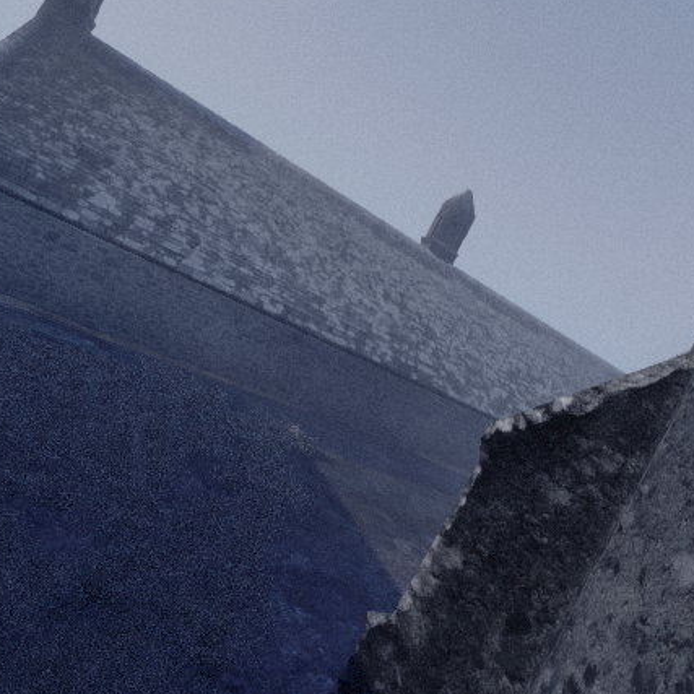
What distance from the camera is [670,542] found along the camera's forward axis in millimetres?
2304

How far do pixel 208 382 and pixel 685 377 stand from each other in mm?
16106

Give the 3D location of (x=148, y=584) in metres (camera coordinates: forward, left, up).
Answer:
(6.71, 2.42, -2.94)

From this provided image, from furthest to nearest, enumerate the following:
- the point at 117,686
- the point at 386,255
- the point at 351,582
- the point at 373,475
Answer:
1. the point at 386,255
2. the point at 373,475
3. the point at 351,582
4. the point at 117,686

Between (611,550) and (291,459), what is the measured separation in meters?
11.9

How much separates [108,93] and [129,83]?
1.31 meters

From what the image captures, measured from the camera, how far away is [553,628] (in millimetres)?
3268

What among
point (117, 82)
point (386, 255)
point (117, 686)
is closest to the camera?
point (117, 686)

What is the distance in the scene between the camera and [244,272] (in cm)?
1947

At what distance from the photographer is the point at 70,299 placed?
1722 cm

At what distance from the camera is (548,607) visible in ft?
10.9

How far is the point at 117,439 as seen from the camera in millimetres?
9454

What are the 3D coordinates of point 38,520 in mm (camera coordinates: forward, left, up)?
(7290, 4038, -2300)

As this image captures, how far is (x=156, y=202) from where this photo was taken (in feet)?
61.5

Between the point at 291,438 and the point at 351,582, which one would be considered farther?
the point at 291,438

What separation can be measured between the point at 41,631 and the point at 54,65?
20048mm

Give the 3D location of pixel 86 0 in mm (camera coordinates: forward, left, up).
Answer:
(20065, 9526, 12819)

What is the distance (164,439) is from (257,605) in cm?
423

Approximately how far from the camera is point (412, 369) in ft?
72.8

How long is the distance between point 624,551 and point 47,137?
788 inches

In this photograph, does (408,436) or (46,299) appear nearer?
(46,299)

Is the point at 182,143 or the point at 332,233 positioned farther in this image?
the point at 332,233

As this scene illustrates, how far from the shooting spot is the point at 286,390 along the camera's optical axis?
20.4 metres
